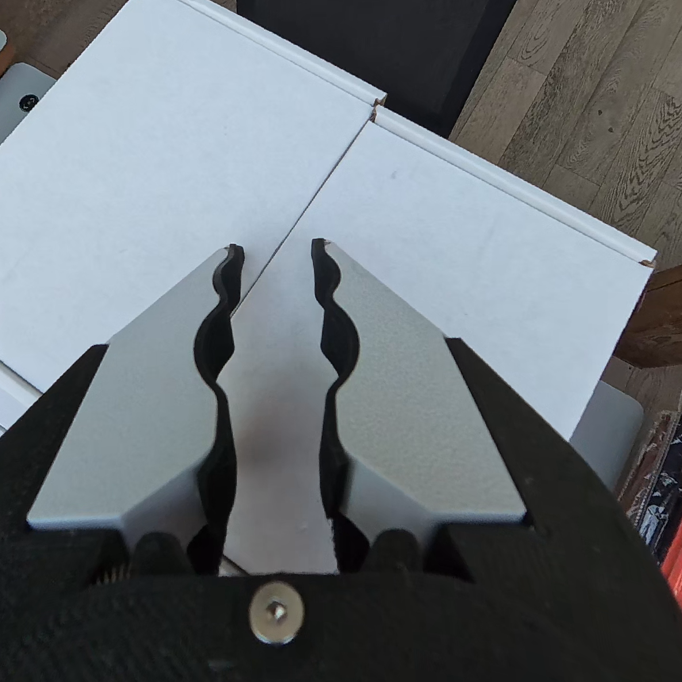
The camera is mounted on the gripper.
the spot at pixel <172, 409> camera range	8 centimeters
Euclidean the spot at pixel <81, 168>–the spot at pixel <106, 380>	11 centimeters
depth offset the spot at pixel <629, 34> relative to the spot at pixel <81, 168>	159 centimeters
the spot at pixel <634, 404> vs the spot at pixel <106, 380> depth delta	70 centimeters
